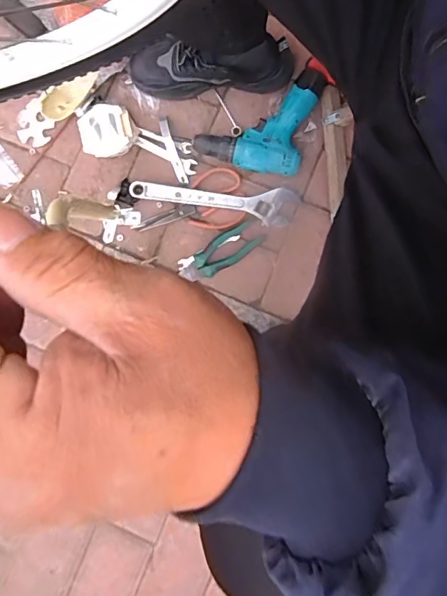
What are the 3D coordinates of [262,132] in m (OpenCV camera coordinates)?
(0.065, -0.282, 0.779)

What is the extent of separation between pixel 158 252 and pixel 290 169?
0.870 ft

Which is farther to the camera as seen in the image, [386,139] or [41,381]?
[386,139]

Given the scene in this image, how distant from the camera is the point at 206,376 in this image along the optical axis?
157 mm

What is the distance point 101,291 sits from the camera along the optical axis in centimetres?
15.3

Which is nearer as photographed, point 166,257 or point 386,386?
point 386,386

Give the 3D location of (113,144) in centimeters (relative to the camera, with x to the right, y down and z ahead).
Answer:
(-18.9, -26.5, 80.4)

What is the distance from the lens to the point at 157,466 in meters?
0.151

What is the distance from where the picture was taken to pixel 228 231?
0.821 m

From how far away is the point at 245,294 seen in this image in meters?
0.854

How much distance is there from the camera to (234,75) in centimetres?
71.3

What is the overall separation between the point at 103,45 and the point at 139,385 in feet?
1.133

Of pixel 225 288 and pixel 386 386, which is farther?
pixel 225 288

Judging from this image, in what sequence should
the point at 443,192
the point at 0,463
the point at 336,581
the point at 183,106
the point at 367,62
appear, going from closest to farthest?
the point at 0,463, the point at 336,581, the point at 443,192, the point at 367,62, the point at 183,106

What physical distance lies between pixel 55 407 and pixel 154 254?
0.714 metres

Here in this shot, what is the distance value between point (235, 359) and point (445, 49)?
18.5 cm

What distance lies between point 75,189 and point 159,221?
160 mm

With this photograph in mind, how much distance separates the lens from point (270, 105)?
0.803 m

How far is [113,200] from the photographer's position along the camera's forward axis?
32.33 inches

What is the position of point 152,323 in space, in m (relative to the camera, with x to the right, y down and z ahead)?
(-0.021, 0.006, 0.152)

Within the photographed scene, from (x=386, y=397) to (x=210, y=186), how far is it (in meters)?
0.675

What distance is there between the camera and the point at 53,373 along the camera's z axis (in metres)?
0.144

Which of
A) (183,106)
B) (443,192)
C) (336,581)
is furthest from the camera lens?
(183,106)
